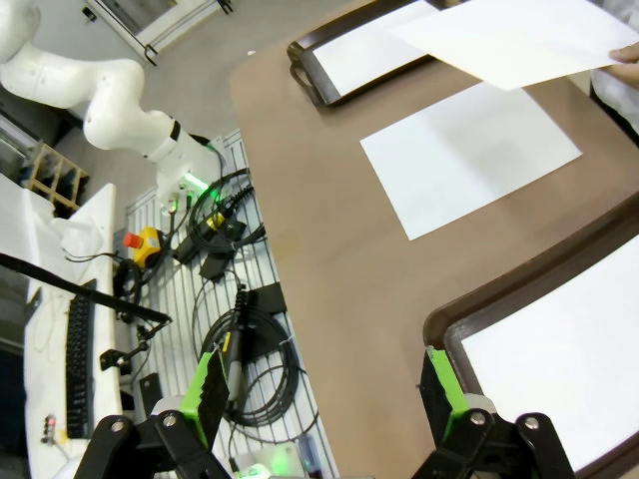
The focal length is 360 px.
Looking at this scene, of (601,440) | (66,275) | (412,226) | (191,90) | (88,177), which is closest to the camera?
(601,440)

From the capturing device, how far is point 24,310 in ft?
3.663

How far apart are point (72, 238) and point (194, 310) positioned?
57.6cm

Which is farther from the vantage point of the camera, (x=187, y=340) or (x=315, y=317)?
(x=187, y=340)

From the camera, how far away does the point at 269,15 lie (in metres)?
2.785

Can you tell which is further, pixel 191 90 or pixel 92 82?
pixel 191 90

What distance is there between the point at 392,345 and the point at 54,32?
4.672m

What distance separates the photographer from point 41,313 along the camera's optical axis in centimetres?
99.4

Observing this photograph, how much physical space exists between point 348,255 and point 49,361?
3.376ft

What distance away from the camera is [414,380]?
1.349 feet

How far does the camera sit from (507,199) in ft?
1.468

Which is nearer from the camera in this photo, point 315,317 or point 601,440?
point 601,440

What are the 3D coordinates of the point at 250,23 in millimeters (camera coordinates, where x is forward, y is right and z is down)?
(2870, -667, -2102)

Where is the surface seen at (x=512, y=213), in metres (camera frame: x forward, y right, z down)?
(0.437, 0.256, -0.048)

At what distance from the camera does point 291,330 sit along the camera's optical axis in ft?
2.157

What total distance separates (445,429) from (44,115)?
18.062 ft

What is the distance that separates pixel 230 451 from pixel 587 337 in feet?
2.056

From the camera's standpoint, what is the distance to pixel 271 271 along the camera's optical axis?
0.738 m

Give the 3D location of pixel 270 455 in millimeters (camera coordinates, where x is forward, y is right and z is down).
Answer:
(573, -93, 373)

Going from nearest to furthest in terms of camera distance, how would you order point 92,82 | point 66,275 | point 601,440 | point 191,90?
point 601,440
point 92,82
point 66,275
point 191,90

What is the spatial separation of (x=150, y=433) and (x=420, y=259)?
1.390ft

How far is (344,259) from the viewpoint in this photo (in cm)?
51.6

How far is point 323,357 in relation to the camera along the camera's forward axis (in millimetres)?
470
